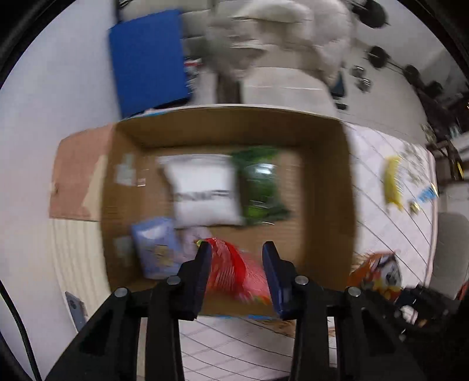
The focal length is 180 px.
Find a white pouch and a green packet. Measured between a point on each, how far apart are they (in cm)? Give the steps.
White pouch: pixel (205, 195), depth ≈ 24.1 cm
Green packet: pixel (263, 205), depth ≈ 25.3 cm
Offset in the image plane ≈ 8.0 cm
Depth offset = 25.3 - 24.1 = 1.2 cm
Total distance = √(offset in the image plane² + depth offset²) = √(8.0² + 1.2²) = 8.1 cm
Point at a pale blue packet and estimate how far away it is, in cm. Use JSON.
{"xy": [155, 240], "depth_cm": 26.4}
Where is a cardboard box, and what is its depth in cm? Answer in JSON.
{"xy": [108, 179], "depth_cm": 20.5}
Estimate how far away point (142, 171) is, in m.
0.294
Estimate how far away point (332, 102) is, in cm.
63.9
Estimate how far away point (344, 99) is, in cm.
107.7
